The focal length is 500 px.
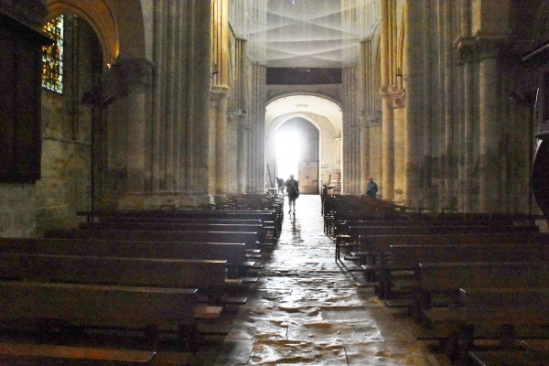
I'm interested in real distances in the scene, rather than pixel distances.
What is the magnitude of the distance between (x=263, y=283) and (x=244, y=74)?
86.1 feet

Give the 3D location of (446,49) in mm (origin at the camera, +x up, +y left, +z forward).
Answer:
(3608, -4650, 13531)

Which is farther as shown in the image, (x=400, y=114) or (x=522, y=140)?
(x=400, y=114)

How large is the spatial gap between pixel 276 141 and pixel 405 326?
167 ft

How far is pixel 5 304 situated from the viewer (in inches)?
130

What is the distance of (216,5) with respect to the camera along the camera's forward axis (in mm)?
23469

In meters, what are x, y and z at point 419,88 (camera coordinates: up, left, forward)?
(2.86, -4.38, 15.07)

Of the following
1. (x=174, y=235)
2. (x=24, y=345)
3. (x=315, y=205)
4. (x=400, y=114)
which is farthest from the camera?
(x=315, y=205)

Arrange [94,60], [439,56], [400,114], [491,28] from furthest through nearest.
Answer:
[400,114]
[94,60]
[439,56]
[491,28]

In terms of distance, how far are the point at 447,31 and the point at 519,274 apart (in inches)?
423

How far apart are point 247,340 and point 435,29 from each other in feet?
41.2

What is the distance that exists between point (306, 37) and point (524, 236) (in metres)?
33.1

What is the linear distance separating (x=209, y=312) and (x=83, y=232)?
11.5 ft

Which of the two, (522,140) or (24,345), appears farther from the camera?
(522,140)

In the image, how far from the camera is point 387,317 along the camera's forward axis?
216 inches

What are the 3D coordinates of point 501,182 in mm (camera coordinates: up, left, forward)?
(11, -5369, 11789)

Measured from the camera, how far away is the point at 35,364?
2508 mm

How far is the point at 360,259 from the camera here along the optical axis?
27.7 ft

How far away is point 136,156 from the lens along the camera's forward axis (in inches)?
544

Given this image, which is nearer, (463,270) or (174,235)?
(463,270)

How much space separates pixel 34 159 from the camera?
7250 millimetres

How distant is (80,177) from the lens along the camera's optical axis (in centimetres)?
1703

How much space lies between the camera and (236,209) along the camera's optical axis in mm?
15383
